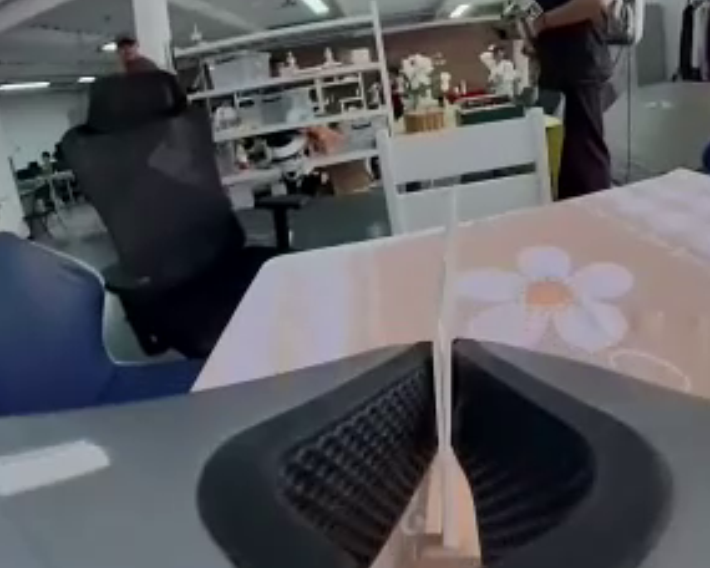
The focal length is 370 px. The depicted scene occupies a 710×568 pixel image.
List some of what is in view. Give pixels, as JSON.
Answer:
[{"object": "thin white card", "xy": [447, 389]}]

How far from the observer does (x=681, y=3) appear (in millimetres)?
2088

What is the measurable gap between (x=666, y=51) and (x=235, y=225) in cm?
448.1

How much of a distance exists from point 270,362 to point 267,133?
11.527ft

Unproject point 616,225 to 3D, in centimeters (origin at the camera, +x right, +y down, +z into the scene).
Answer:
(32.1, -5.6, 39.2)

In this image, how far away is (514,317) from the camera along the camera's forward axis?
31.8cm

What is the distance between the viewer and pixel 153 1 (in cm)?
266.4

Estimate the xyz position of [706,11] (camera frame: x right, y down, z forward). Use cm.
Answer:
(283.4, -205.9, 162.5)

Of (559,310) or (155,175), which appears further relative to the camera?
(155,175)

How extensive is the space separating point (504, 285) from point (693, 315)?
0.178 meters

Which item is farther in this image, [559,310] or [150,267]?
[150,267]

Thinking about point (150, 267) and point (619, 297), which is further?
point (150, 267)

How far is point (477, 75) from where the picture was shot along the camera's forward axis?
5.509 metres

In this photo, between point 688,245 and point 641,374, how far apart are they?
20.8cm

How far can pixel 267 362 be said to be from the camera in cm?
35.1

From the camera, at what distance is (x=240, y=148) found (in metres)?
3.588

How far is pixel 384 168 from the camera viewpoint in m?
0.756

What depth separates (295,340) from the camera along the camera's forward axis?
1.224 ft
